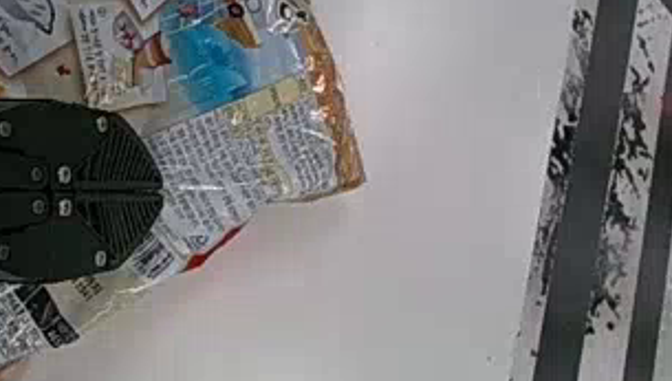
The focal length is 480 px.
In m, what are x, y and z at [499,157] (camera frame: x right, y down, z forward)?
(0.129, -0.026, 0.386)

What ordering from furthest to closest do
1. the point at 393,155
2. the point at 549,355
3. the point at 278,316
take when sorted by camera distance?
the point at 549,355, the point at 393,155, the point at 278,316

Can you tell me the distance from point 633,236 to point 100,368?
252.8 centimetres

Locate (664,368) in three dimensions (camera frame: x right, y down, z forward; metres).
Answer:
(1.649, 0.899, 2.492)

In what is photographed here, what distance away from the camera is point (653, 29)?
2352 mm

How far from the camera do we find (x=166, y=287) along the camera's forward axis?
0.748 feet

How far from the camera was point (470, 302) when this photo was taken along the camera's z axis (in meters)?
0.37

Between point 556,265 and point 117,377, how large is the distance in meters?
1.90

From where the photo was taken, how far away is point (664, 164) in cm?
245.1

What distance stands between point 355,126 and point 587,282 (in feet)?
6.67

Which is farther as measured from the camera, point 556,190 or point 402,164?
point 556,190

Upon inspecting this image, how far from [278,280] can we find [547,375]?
1891 mm

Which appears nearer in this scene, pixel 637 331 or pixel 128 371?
pixel 128 371

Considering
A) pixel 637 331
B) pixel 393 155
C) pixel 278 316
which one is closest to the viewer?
pixel 278 316

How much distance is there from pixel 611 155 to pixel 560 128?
1.370 ft

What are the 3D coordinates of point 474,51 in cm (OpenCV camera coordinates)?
(10.4, -10.5, 36.7)

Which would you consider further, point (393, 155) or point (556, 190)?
point (556, 190)

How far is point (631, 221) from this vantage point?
2240 millimetres

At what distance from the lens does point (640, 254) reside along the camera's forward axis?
230.9 cm

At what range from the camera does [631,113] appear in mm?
2221

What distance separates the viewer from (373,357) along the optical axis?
1.012ft

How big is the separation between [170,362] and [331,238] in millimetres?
112

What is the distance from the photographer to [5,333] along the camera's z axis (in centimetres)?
18.8
